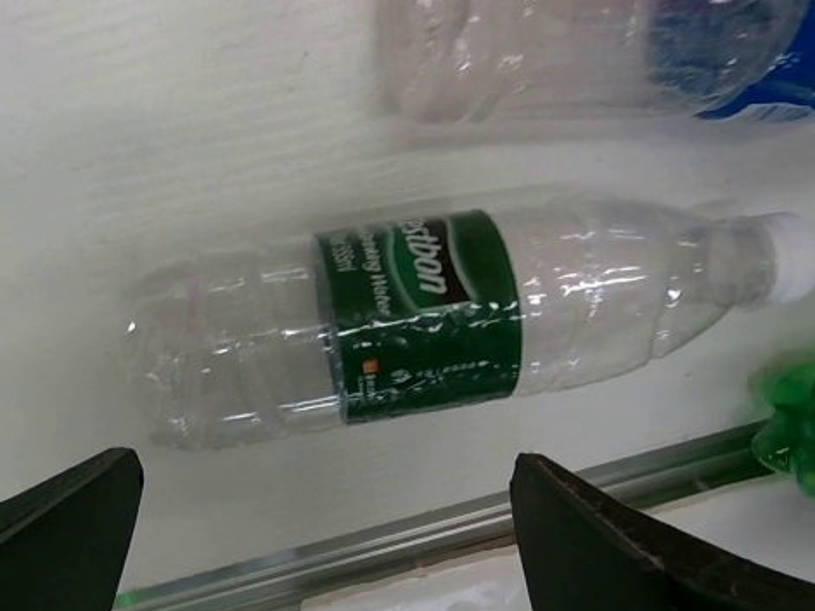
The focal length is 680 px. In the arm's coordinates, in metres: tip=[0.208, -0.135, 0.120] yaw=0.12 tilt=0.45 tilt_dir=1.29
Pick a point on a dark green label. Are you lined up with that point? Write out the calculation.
Dark green label: pixel (423, 289)
Spot straight below the gripper: (302, 370)
Offset right in the picture ≈ 0.036 m
Offset up in the picture ≈ 0.021 m
Picture right, in the arm's axes = (cos(yaw), sin(yaw)) = (cos(0.12), sin(0.12)) = (0.993, 0.120)
Picture up, in the arm's axes = (-sin(yaw), cos(yaw)) = (-0.120, 0.993)
Move = offset right · picture right + offset up · picture up = 0.036 · (0.993, 0.120) + 0.021 · (-0.120, 0.993) = (0.033, 0.025) m
Target = tip + move = (0.208, -0.135) + (0.033, 0.025) = (0.241, -0.110) m
Length of the move = √(0.033² + 0.025²) = 0.041 m
Lined up (within 0.02 m)? 0.041 ≥ 0.02, so no
